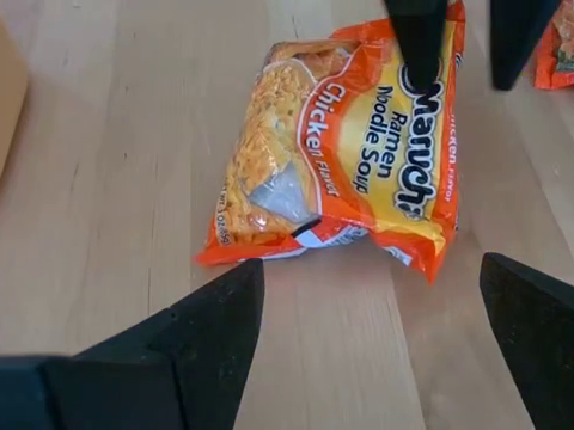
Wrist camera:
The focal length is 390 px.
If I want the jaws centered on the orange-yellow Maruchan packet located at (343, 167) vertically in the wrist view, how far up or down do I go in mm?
up: 15 millimetres
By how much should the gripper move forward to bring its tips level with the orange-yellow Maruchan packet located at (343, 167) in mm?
69 millimetres
